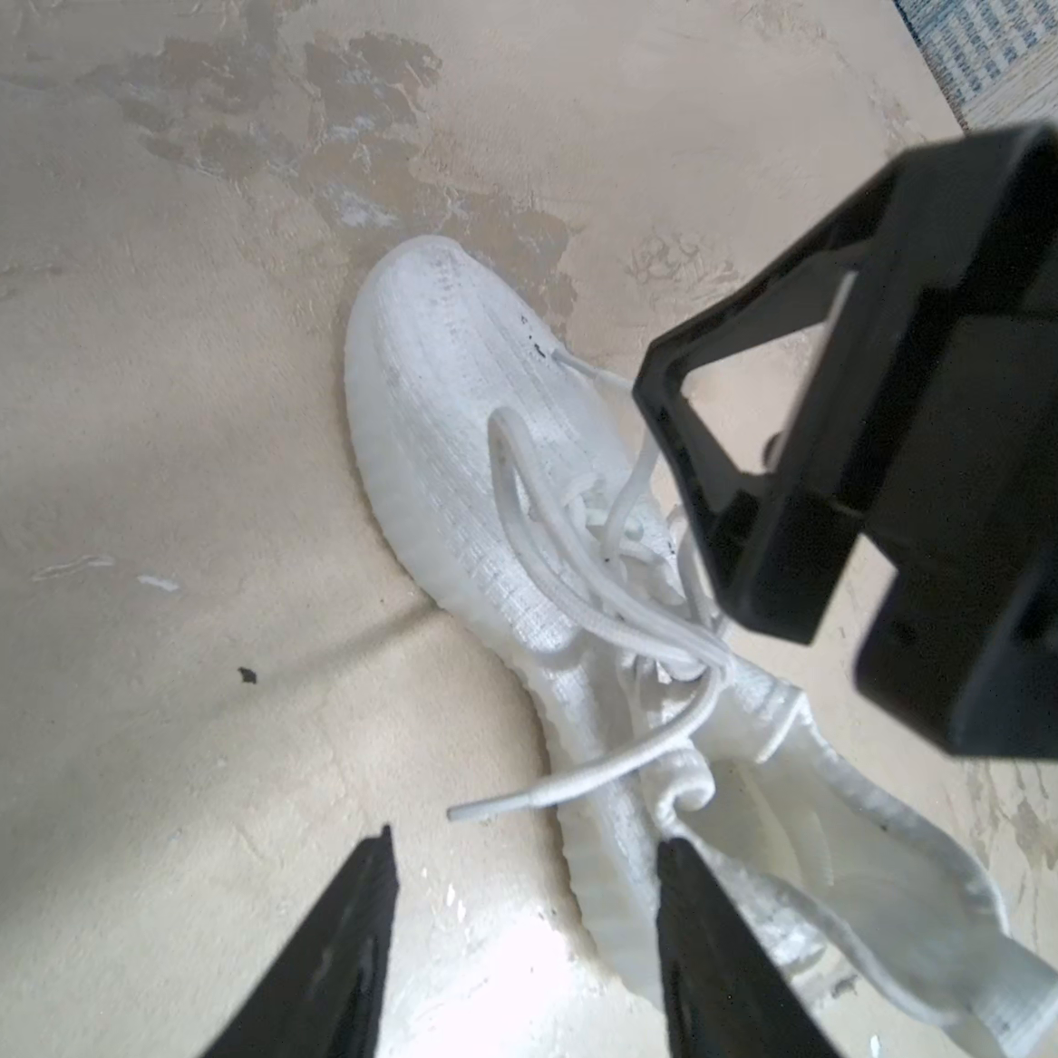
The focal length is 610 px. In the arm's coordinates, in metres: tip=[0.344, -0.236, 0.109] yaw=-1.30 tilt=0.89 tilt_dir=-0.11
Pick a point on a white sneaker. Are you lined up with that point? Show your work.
White sneaker: at (690, 750)
Spot straight below the gripper: (380, 823)
Offset right in the picture ≈ 0.062 m
Offset up in the picture ≈ 0.018 m
Picture right, in the arm's axes = (cos(yaw), sin(yaw)) = (cos(-1.30), sin(-1.30)) = (0.267, -0.964)
Picture up, in the arm's axes = (-sin(yaw), cos(yaw)) = (0.964, 0.267)
Move = offset right × picture right + offset up × picture up = 0.062 × (0.267, -0.964) + 0.018 × (0.964, 0.267) = (0.034, -0.055) m
New position = tip + move = (0.344, -0.236) + (0.034, -0.055) = (0.378, -0.291) m
Distance to move = √(0.034² + (-0.055)²) = 0.065 m
Lined up (within 0.02 m)? 0.065 ≥ 0.02, so no
